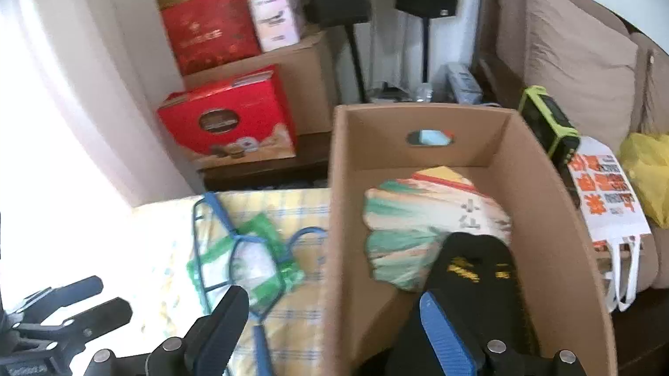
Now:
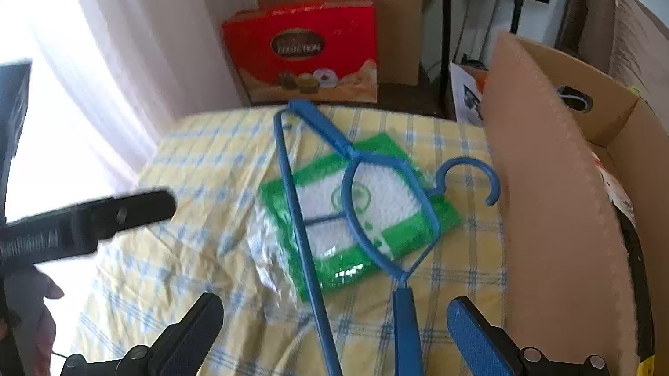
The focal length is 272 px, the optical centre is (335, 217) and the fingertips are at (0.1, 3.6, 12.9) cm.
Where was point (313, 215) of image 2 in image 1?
[213, 283]
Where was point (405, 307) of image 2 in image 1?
[259, 337]
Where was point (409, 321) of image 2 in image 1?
[262, 345]
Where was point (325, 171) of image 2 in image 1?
[222, 250]
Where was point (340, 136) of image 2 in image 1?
[229, 223]
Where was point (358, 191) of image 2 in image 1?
[237, 265]
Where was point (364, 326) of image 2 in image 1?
[246, 349]
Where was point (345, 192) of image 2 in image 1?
[229, 266]
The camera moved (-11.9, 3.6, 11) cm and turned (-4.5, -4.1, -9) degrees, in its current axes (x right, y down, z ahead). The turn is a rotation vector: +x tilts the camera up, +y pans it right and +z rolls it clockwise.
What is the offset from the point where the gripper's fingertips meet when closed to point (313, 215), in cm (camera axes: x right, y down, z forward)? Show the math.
Match in image 1: (213, 283)
Lens distortion: too large to triangulate
Depth by eye ≈ 21.0 cm
Right of the camera = (x − centre x) × depth / focal length = (313 − 335) × 21.0 / 272 = -1.7 cm
Down from the camera = (y − centre y) × depth / focal length = (215 − 217) × 21.0 / 272 = -0.2 cm
Offset = (right, down, depth) − fingertips = (-1.7, -0.2, 21.0) − (0.1, 3.6, 12.9) = (-1.8, -3.8, 8.1) cm
Between the fingers? no
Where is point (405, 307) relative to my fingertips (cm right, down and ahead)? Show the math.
Match in image 1: (259, 337)
Lens distortion: too large to triangulate
Depth by eye ≈ 15.6 cm
Right of the camera ≈ 4.3 cm
Down from the camera ≈ 5.5 cm
Offset = (right, down, depth) − fingertips = (4.3, 5.5, 15.6) − (0.1, 3.6, 12.9) = (4.2, 1.9, 2.7) cm
Between the fingers? no
